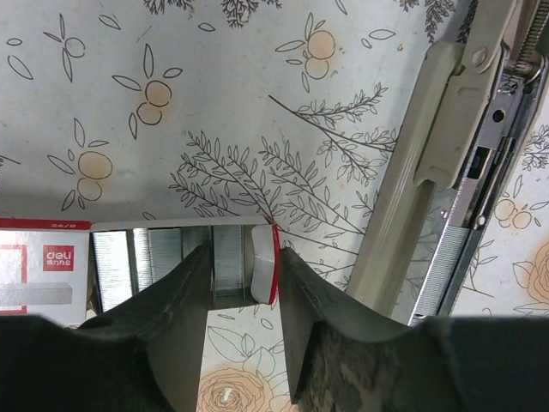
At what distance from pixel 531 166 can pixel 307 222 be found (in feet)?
0.312

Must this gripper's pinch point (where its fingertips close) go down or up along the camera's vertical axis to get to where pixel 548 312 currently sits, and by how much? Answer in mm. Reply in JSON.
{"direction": "down", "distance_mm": 31}

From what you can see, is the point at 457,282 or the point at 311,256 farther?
the point at 311,256

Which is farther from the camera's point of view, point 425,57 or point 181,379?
point 425,57

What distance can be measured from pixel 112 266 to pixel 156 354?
0.296 ft

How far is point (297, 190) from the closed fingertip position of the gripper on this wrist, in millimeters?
34

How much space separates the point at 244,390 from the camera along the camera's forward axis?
179 mm

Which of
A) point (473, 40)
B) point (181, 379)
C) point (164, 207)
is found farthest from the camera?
point (164, 207)

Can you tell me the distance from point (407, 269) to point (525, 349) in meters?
0.123

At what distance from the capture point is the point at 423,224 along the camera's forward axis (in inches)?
5.71

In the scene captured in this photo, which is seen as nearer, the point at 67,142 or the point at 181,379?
the point at 181,379

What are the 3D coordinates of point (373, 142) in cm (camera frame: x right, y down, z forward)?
(3.8, -2.5, 14.8)

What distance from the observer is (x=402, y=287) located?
15.4 cm

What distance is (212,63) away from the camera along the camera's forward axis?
5.14 inches

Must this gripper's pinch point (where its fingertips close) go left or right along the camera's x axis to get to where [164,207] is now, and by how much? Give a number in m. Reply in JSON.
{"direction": "left", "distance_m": 0.031}

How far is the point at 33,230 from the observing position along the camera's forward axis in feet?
0.401

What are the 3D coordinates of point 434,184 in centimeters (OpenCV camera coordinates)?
(5.7, -0.8, 13.8)

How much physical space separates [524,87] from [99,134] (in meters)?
0.142

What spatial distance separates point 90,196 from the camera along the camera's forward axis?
13.9 centimetres

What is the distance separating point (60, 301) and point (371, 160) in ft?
0.430

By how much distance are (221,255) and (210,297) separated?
0.060 ft

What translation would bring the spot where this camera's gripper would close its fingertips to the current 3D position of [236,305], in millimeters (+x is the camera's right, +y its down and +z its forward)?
(-4, 22, 7)

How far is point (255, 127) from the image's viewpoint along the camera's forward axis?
5.50 inches

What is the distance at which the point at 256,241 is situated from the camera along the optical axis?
149 mm

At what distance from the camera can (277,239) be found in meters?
0.152

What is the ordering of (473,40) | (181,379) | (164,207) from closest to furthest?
(181,379)
(473,40)
(164,207)

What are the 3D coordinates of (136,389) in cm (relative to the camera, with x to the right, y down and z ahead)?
(-2.1, 2.8, 5.5)
